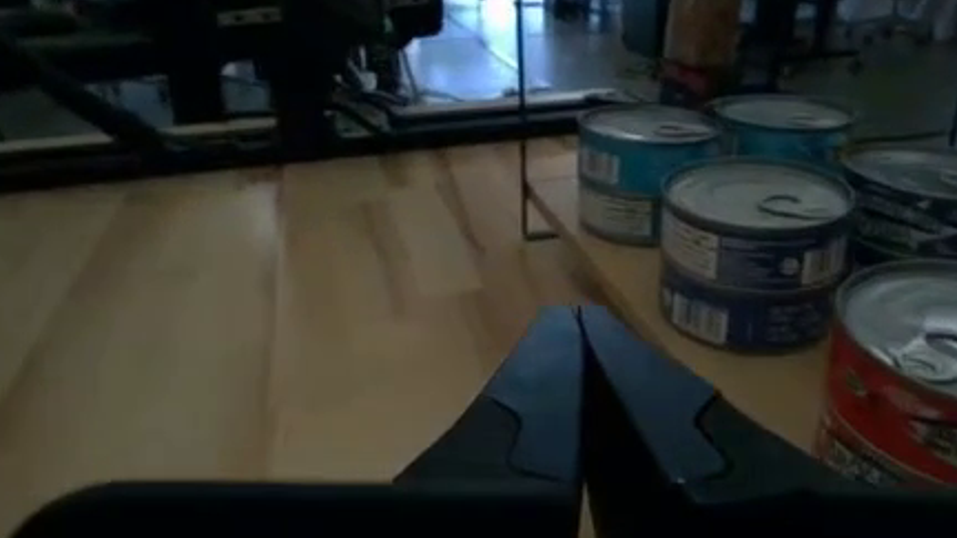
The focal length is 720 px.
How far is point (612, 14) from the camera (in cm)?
405.1
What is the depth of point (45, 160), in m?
0.706
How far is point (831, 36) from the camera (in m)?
4.024
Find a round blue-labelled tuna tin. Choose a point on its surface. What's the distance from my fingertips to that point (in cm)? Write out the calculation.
Where the fingertips would meet: at (572, 335), depth ≈ 10.9 cm
Round blue-labelled tuna tin: at (754, 209), depth ≈ 32.5 cm
Ahead = object depth - fingertip depth = 32.5 - 10.9 = 21.6 cm
Right of the fingertips ≈ 10.3 cm
Down from the fingertips ≈ -2.0 cm
Straight-line distance = √(ahead² + right² + down²) = √(21.6² + 10.3² + (-2.0)²) = 24.0 cm
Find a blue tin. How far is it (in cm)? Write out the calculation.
Location: (783, 127)
Edge pixels: (719, 119), (849, 135)
Size in pixels = √((849 - 719)² + (135 - 119)²) = 131 px
True size ≈ 7.9 cm
Depth = focal length × true size / size in pixels = 720 × 7.9 / 131 = 43.4 cm
